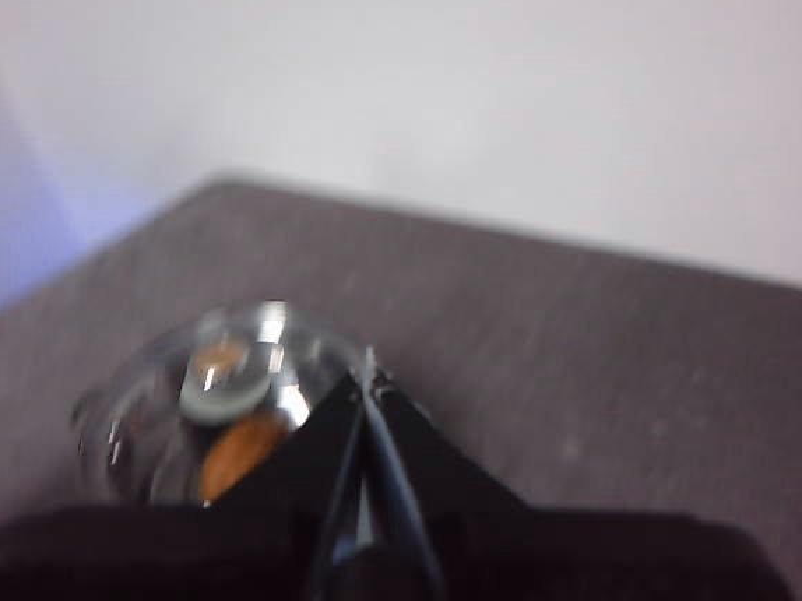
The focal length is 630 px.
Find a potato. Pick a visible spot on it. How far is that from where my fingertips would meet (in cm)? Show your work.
Where the fingertips would meet: pixel (365, 385), depth ≈ 13.4 cm
Potato: pixel (241, 452), depth ≈ 50.4 cm
Forward = object depth - fingertip depth = 50.4 - 13.4 = 37.0 cm
Right of the fingertips ≈ -10.0 cm
Down from the fingertips ≈ 12.5 cm
Distance = sqrt(forward^2 + right^2 + down^2) = sqrt(37.0^2 + (-10.0)^2 + 12.5^2) = 40.3 cm
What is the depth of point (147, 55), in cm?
109.8
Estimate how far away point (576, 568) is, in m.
0.053
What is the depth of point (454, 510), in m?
0.071
